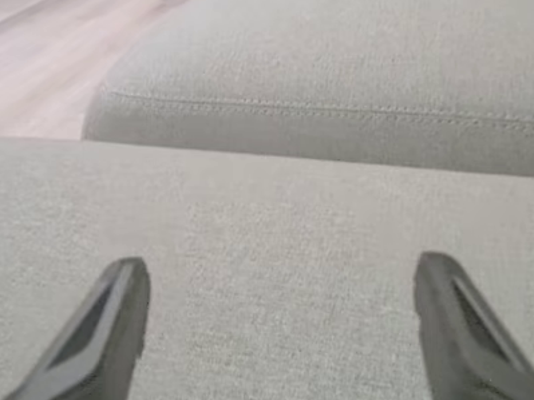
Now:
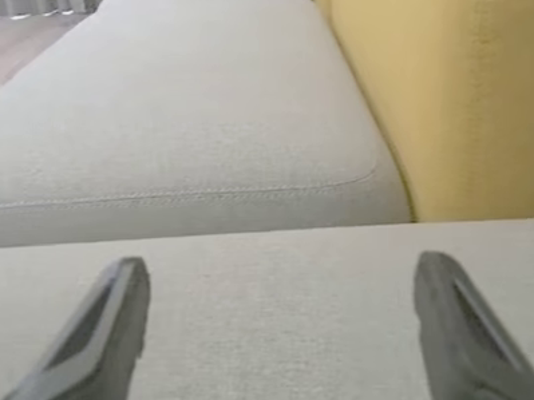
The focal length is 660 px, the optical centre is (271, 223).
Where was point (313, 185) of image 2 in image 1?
out of view
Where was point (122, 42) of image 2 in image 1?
out of view
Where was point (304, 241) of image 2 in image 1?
out of view
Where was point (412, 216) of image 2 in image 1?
out of view
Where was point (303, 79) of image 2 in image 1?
out of view
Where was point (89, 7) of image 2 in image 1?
out of view
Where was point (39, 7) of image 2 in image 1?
out of view
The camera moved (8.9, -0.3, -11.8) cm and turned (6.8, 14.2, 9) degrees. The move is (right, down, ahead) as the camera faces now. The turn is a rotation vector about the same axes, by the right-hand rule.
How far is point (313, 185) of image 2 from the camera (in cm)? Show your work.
Same point in image 1: out of view, so can't triangulate
Estimated depth ≈ 65.5 cm
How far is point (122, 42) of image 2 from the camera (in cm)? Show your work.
Same point in image 1: out of view, so can't triangulate
Estimated depth ≈ 110.5 cm
